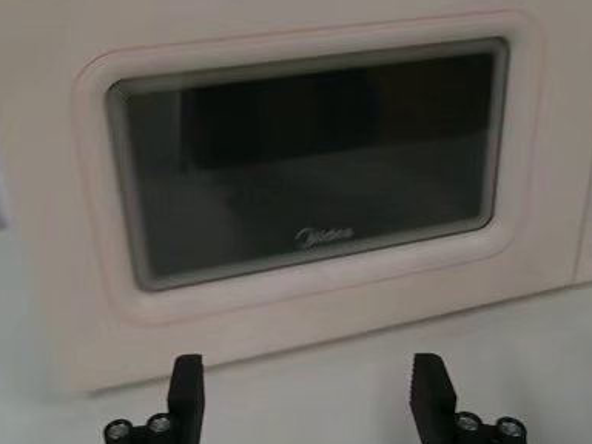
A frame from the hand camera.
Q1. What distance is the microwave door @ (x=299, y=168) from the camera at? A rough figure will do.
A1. 347 mm

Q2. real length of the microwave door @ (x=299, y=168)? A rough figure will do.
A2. 225 mm

